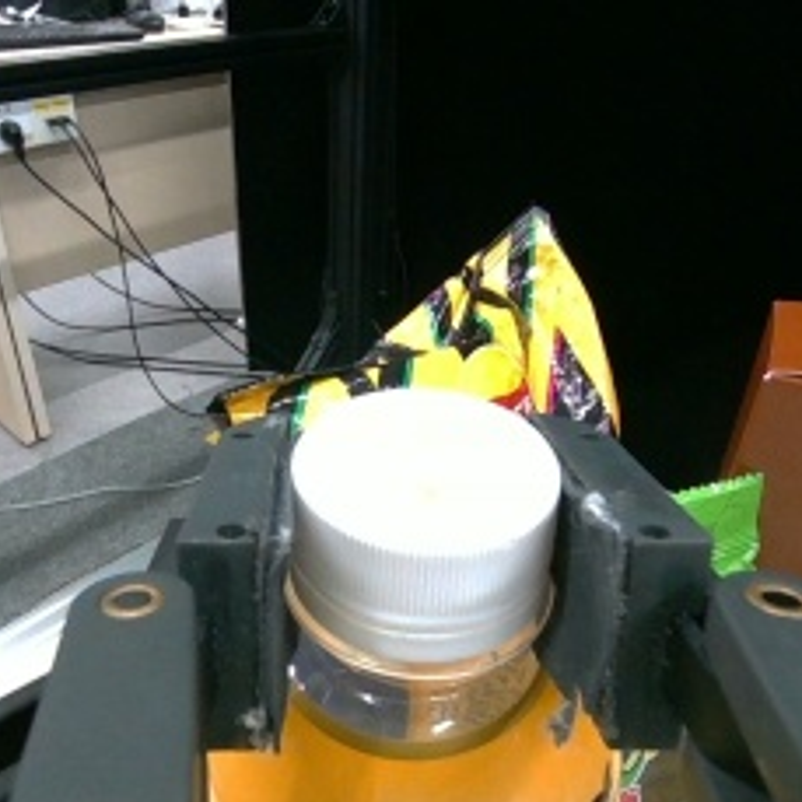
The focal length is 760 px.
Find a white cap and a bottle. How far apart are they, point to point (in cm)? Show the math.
White cap: at (422, 464), depth ≈ 8.6 cm
Bottle: at (436, 744), depth ≈ 8.4 cm
Difference in the image plane ≈ 3.1 cm
Depth difference = 8.6 - 8.4 = 0.2 cm
Distance = √(difference in the image plane² + depth difference²) = √(3.1² + 0.2²) = 3.1 cm
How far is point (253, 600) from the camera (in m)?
0.076
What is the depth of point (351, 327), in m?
1.393
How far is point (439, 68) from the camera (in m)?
1.145
